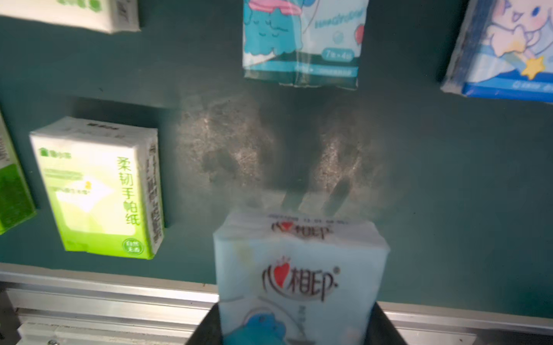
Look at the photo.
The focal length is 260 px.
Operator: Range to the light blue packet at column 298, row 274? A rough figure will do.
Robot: 7 centimeters
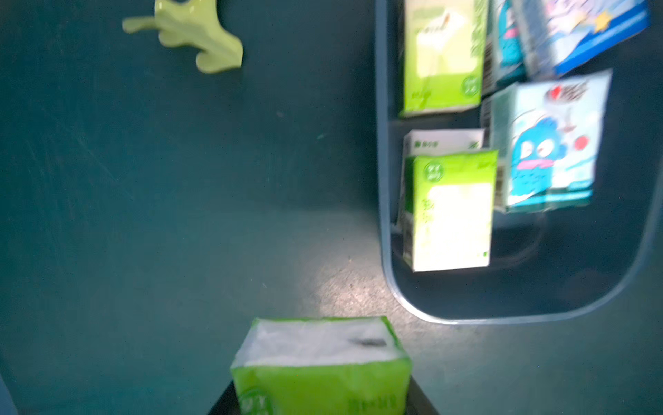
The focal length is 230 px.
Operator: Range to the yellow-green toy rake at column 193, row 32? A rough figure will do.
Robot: 17 centimeters
